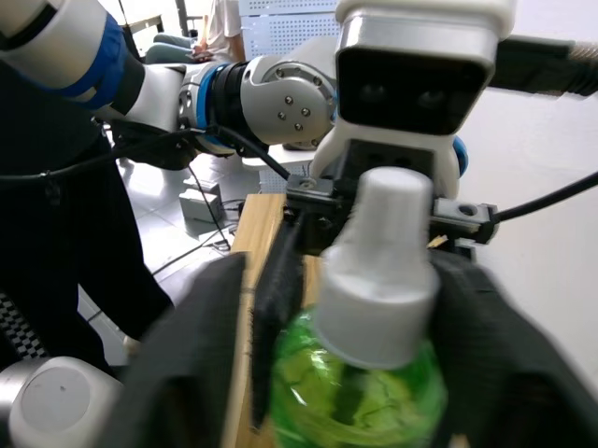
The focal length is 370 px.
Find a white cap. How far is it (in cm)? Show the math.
Position in the image: (380, 284)
Edge pixels: (367, 367), (394, 168)
Apparent size = sqrt((394 - 367)^2 + (367 - 168)^2) = 201 px
Actual size ≈ 4.6 cm
Depth = focal length * actual size / apparent size = 370 * 4.6 / 201 = 8.5 cm
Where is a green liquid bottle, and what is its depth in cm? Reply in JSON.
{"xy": [358, 378], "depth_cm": 8.9}
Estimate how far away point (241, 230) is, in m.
0.558
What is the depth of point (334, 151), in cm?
15.0
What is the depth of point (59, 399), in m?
0.316
